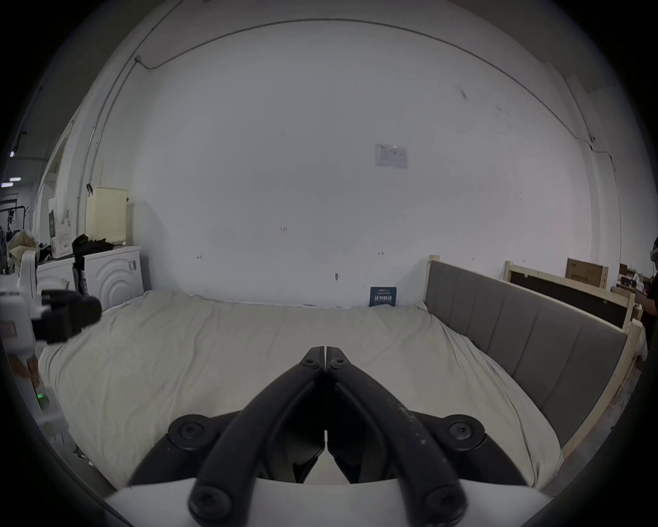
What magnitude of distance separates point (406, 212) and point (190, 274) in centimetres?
159.1

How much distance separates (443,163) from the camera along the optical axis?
1094 millimetres

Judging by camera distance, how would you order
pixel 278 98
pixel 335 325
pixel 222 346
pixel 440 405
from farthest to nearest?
pixel 278 98
pixel 335 325
pixel 222 346
pixel 440 405

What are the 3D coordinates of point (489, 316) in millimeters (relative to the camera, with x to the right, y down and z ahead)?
(589, 192, 539)

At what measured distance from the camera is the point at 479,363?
0.485m

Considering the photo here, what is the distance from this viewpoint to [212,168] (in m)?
1.106

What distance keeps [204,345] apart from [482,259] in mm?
1793

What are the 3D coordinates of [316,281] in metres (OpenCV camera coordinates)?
(-0.080, 0.112, 1.220)

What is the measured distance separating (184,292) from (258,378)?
118.0cm

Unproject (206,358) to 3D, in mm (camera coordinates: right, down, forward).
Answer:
(-427, 328, 542)

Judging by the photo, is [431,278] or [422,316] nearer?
[422,316]

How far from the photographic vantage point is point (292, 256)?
1198 mm

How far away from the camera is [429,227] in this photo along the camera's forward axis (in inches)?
46.00

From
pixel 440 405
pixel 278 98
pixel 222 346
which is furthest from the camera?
pixel 278 98

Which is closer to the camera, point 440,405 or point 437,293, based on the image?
point 440,405

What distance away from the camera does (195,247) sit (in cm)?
119.2

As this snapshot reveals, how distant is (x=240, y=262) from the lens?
1.205 metres

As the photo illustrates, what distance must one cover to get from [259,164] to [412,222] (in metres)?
1.065

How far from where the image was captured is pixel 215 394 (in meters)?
0.398

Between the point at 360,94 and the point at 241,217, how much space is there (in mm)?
1190

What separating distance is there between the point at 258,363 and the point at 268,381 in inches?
3.87

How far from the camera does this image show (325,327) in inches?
34.61
